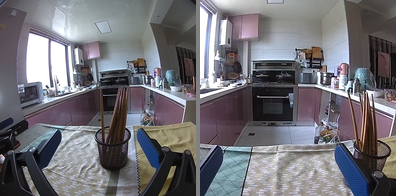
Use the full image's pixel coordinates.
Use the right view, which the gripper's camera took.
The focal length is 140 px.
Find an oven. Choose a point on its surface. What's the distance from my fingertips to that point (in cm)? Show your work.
Where the fingertips would meet: at (278, 142), depth ≈ 13.1 cm
Oven: at (273, 104), depth ≈ 255.4 cm
Ahead = object depth - fingertip depth = 255.4 - 13.1 = 242.3 cm
Right of the fingertips ≈ -9.8 cm
Down from the fingertips ≈ -5.8 cm
Distance = √(ahead² + right² + down²) = √(242.3² + (-9.8)² + (-5.8)²) = 242.6 cm
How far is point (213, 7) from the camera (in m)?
1.808
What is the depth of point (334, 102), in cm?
176.8
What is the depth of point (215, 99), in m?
1.179
